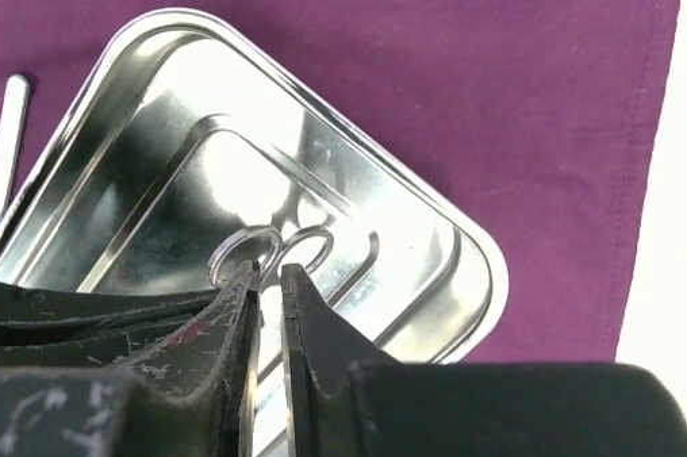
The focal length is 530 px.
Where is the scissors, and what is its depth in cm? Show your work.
Location: (280, 248)
Edge pixels: (270, 227), (271, 275)
Span in pixels = √((271 - 270)² + (275 - 227)²) = 48 px
True span ≈ 2.2 cm
Distance from the camera = focal length · true span / span in pixels = 530 · 2.2 / 48 = 24.3 cm
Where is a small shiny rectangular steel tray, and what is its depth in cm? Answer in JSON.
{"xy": [191, 143], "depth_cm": 21.9}
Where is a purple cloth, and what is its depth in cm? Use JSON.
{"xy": [494, 46], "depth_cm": 19.6}
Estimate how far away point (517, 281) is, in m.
0.22
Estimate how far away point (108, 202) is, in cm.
23.1
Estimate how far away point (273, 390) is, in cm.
25.2
